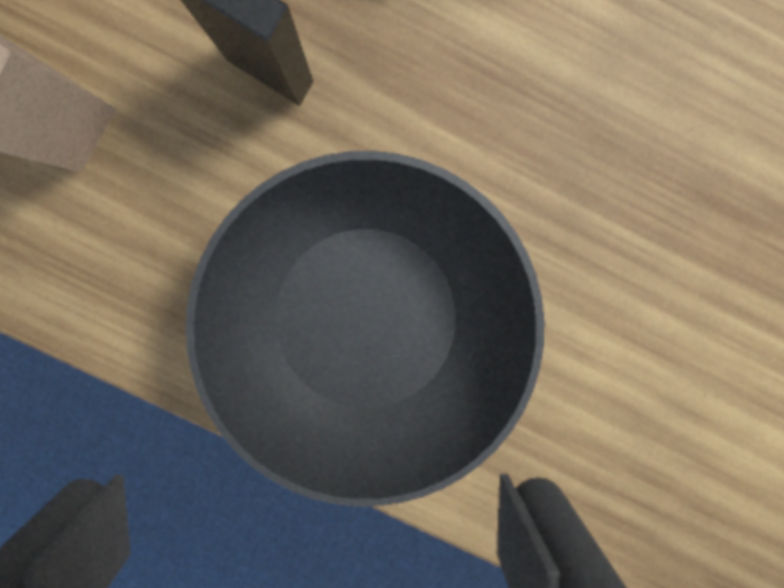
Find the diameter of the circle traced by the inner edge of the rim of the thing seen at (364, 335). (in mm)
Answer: 123
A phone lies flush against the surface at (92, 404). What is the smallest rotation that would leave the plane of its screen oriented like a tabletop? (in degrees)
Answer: 0
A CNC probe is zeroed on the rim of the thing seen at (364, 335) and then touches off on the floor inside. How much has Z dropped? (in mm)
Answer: 48
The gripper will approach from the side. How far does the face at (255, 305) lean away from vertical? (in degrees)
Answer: 45
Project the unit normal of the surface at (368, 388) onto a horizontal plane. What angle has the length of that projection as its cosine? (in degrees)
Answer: 90
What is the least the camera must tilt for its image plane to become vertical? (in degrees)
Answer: 85
